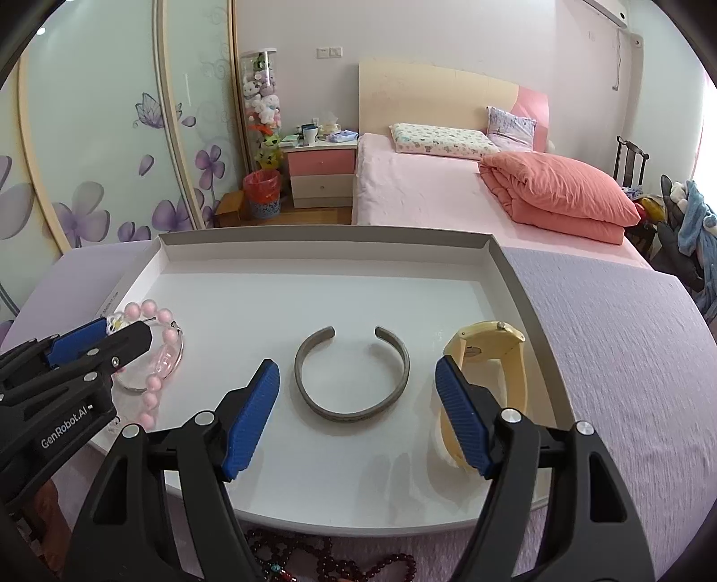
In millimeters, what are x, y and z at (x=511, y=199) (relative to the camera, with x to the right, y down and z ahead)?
(612, -362, 940)

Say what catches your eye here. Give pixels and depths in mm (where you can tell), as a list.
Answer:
- pink bed (426,197): 1003 mm
- lilac tabletop (628,358)
- grey open cuff (354,414): 132 mm
- yellow watch (493,340): 139 mm

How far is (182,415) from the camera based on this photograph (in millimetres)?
131

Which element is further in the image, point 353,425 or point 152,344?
point 152,344

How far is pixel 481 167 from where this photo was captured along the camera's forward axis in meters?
1.180

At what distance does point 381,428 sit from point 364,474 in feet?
0.090

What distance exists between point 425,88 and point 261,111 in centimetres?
108.3

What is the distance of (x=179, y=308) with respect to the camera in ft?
0.642

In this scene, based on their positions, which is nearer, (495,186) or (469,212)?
(469,212)

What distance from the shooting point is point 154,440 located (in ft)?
0.198

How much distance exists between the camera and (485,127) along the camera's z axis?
155.8 cm

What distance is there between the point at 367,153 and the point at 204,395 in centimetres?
148.9

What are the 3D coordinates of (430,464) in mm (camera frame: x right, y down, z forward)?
(37, 89, 117)

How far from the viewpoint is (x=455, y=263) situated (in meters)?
0.227

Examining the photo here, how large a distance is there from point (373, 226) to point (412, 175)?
1074mm

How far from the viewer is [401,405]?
0.469 ft

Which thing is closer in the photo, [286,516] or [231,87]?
[286,516]

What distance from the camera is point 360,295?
206 millimetres
